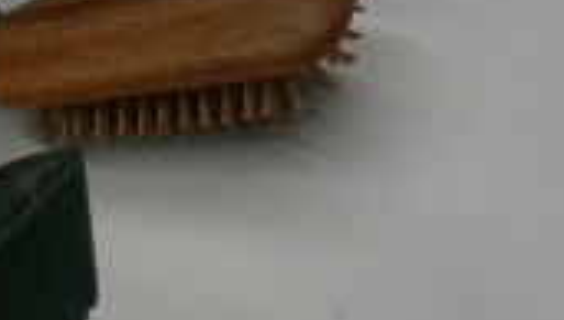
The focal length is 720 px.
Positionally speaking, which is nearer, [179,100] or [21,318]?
[21,318]

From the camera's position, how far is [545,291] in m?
0.193

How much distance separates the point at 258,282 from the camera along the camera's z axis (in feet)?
0.685

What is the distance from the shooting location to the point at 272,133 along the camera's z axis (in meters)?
0.257

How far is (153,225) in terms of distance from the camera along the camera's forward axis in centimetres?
23.0

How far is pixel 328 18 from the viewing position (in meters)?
0.224

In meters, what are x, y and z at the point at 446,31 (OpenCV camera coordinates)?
(0.069, -0.054, 0.293)

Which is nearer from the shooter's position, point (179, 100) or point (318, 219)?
point (318, 219)

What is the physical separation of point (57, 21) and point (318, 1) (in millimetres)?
92

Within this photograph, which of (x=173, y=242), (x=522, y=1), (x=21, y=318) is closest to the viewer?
(x=21, y=318)

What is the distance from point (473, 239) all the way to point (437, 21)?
122 millimetres

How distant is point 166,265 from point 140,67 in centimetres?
6.5

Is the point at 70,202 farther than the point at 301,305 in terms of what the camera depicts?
No

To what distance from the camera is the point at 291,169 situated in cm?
24.2

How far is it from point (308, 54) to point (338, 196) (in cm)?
4.6

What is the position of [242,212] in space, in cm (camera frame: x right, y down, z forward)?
(-1.2, 1.6, 23.0)

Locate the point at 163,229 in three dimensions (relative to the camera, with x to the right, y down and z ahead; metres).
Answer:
(-0.036, 0.021, 0.228)

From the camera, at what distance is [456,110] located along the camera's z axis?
255 millimetres

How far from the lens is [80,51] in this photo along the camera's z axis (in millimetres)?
245

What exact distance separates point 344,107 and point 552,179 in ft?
0.259

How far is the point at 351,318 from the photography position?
0.641 ft

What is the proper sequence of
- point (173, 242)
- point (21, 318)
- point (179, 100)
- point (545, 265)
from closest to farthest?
point (21, 318), point (545, 265), point (173, 242), point (179, 100)

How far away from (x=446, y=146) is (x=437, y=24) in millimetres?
78
